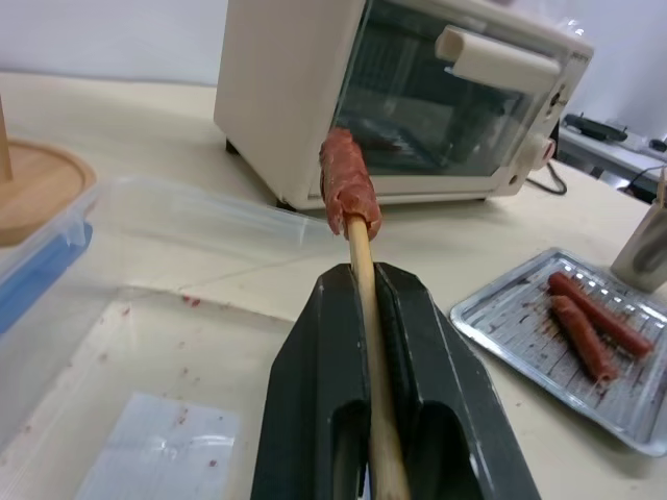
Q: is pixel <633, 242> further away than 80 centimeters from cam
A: No
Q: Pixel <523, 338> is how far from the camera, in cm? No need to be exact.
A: About 29 centimeters
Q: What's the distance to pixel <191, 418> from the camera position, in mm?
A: About 182 millimeters
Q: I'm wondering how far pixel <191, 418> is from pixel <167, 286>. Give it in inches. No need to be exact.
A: About 4 inches
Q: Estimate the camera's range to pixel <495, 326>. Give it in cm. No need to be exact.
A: About 29 centimeters
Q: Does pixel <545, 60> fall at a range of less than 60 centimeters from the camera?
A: Yes
